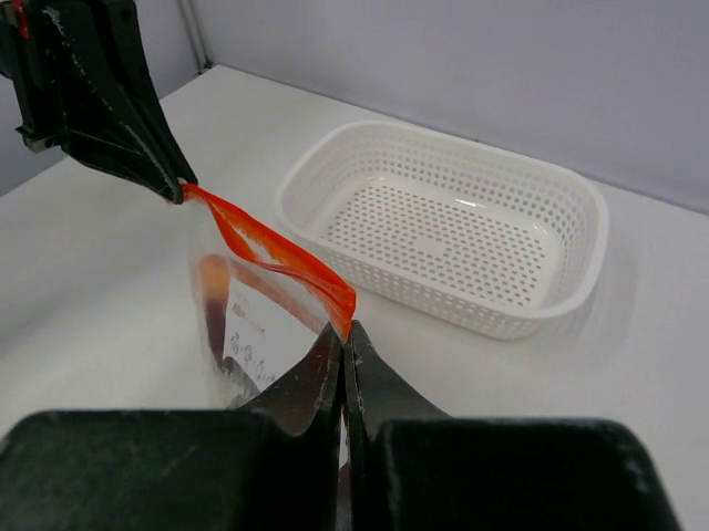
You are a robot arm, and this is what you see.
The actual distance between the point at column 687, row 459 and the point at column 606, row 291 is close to 18.6 cm.
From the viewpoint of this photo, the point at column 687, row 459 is 38.1 cm away.
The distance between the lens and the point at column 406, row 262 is 53.1 cm.
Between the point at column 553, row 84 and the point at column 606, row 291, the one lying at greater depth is the point at column 553, row 84.
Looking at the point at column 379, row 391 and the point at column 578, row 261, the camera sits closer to the point at column 379, row 391.
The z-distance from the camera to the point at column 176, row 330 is 48.5 cm.
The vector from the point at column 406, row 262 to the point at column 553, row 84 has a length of 33.1 cm.
